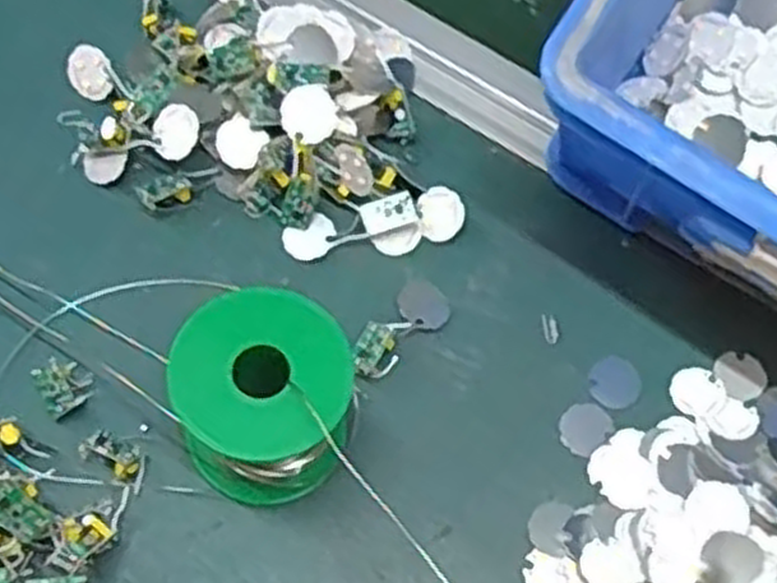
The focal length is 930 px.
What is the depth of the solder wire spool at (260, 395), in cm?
37.9
